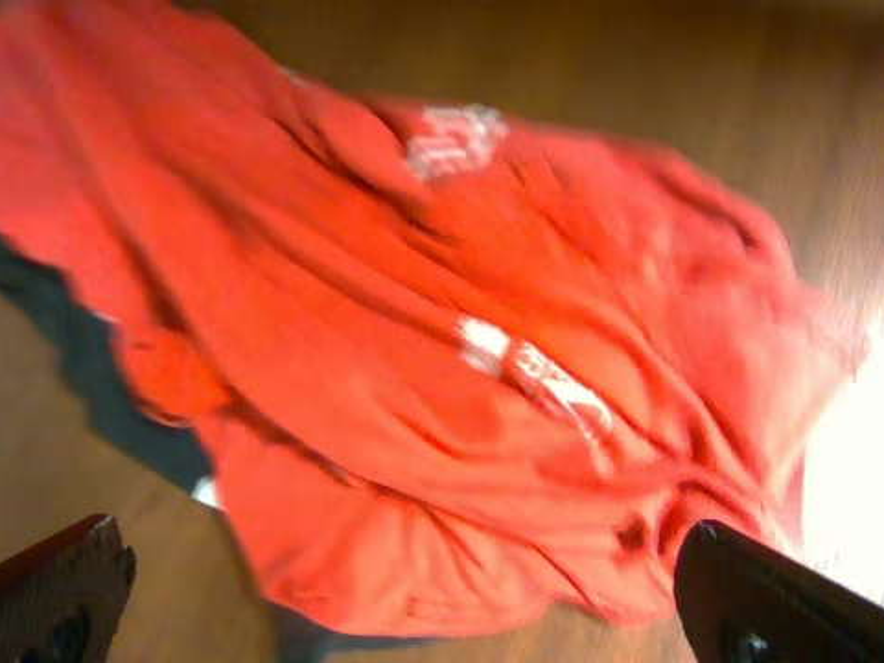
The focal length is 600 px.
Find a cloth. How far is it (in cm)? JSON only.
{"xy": [490, 347], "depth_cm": 26.8}
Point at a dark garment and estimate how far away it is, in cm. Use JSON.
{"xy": [162, 448], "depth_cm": 29.5}
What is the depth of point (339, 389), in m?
0.268
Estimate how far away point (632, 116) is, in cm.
31.2
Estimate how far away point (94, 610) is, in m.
0.086
